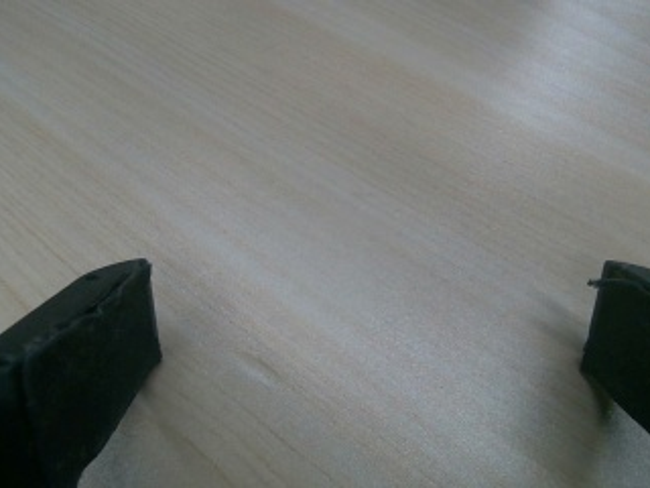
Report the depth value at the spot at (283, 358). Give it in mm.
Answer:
99
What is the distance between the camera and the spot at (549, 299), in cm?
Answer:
10.5
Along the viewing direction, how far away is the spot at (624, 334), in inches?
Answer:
2.8
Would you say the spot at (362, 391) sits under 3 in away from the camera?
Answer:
no
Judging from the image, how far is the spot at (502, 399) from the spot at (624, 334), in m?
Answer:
0.032
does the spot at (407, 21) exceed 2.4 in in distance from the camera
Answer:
yes
